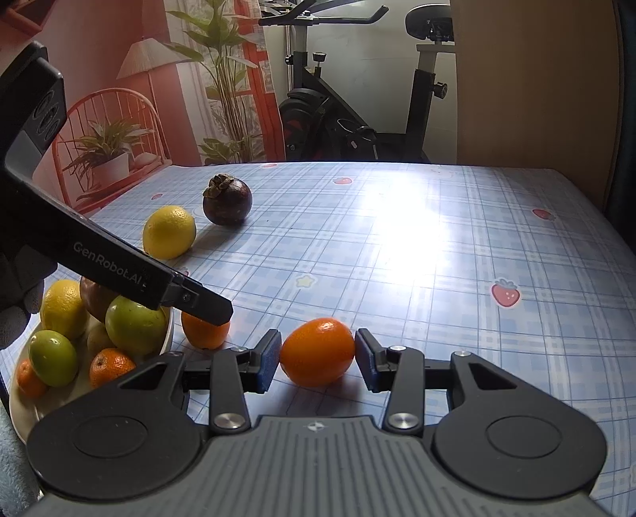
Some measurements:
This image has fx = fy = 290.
Question: Work out how far the point at (400, 90) is from the camera's viewpoint. Measure in mm. Tell me briefly.
Answer: I'd say 1124 mm.

Question: closer to camera: the point at (260, 146) or the point at (478, 90)? Tell me briefly.
Answer: That would be the point at (478, 90).

Question: depth of the point at (429, 373)
Measure in mm. Tell me briefly.
Answer: 87 mm, roughly.

Question: So how far is the point at (551, 278) from the point at (478, 90) (mm)? Tell me briefly.
Answer: It comes to 397 mm.

Question: Find the depth of the point at (330, 463). Measure in mm. Tell me briefly.
Answer: Approximately 45 mm.

Question: Along the viewing direction, how far away is the point at (230, 249) (mm)? Tell me briefly.
Answer: Maybe 305 mm.

